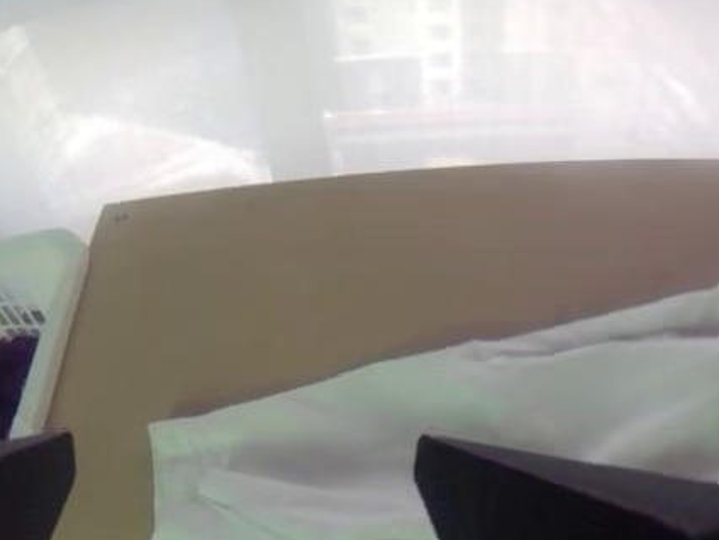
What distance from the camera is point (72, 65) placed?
659 mm

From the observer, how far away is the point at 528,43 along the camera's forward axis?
684 mm

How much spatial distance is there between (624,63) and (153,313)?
66.7 centimetres

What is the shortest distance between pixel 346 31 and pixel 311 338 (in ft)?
1.343

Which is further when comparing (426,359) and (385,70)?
(385,70)

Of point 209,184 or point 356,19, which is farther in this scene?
point 209,184

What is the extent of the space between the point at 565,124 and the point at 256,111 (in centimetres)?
42.5

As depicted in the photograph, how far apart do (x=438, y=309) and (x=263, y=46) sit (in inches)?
16.31

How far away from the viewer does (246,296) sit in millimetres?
469

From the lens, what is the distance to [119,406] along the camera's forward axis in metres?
0.403

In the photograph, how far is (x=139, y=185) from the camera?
2.673ft

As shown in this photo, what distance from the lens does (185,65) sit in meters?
0.680

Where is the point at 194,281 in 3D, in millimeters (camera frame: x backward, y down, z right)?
(-484, 9, -140)

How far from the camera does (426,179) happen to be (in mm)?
549

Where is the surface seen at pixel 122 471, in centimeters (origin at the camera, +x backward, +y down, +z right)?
(-36.6, 14.1, -16.1)

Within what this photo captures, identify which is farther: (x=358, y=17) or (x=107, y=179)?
(x=107, y=179)

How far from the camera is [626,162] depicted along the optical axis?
0.550m

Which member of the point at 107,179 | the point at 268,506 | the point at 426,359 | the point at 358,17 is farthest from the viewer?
the point at 107,179

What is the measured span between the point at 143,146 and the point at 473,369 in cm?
58.3

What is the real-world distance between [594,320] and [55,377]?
1.392 ft

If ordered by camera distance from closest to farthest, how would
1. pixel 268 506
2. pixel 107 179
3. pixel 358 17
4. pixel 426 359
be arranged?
pixel 268 506
pixel 426 359
pixel 358 17
pixel 107 179

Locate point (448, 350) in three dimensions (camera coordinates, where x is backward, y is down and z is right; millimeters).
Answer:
(-404, 55, 63)

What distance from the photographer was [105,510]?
13.62 inches
